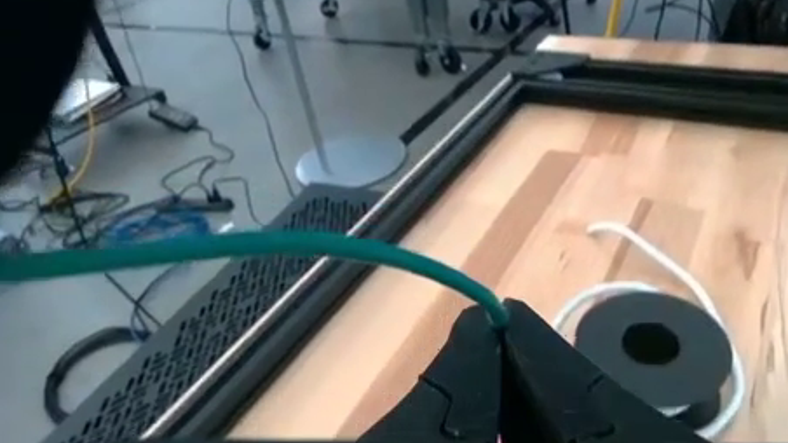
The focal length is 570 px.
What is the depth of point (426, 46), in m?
2.624
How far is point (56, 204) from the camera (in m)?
2.026
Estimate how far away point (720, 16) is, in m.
1.700
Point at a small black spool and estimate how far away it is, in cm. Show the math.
Pixel: (651, 337)
Edge pixels: (590, 309), (722, 382)
Size in the image = √((722 - 590)² + (382 - 309)²) = 151 px
Physical size ≈ 6.5 cm
Depth = focal length · physical size / size in the image = 570 · 6.5 / 151 = 24.5 cm
